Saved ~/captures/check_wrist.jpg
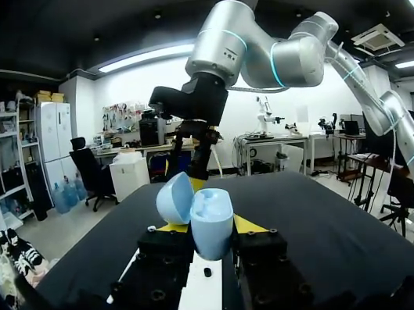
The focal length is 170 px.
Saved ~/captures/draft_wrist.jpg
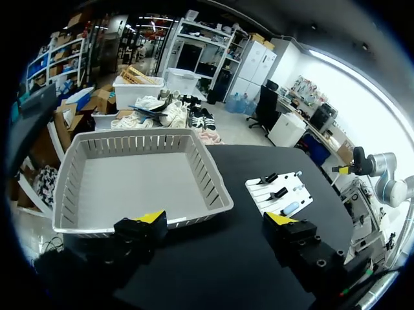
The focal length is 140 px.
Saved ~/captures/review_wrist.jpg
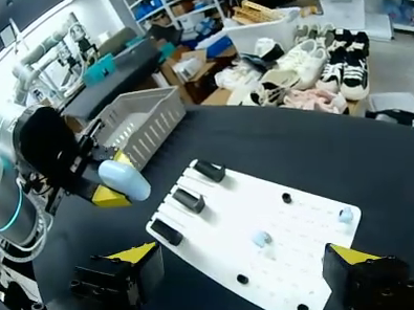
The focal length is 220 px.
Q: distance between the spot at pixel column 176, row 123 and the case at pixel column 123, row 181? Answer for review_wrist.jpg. Roughly 0.37 metres.
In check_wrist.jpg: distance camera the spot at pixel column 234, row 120 Maybe 2.99 metres.
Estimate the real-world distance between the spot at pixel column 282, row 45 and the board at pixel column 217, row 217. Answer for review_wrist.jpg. The distance is about 1.03 metres.
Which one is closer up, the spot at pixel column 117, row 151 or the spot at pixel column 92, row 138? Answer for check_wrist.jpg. That's the spot at pixel column 117, row 151.
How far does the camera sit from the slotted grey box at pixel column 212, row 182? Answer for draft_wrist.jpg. Looks like 0.29 metres.
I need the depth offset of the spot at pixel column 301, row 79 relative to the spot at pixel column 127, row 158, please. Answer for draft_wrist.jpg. Something like 2.39 metres.
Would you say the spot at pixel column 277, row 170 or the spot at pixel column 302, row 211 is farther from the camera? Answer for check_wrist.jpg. The spot at pixel column 277, row 170 is more distant.
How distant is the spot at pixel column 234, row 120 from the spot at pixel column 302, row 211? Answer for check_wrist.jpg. Best guess: 2.78 metres.
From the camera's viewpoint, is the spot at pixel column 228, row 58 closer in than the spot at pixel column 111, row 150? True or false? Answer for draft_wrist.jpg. false
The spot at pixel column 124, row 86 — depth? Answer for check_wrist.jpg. It's 3.07 metres away.
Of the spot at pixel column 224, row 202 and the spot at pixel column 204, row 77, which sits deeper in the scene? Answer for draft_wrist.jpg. The spot at pixel column 204, row 77.
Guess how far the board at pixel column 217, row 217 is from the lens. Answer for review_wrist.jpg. It's roughly 0.31 metres from the lens.
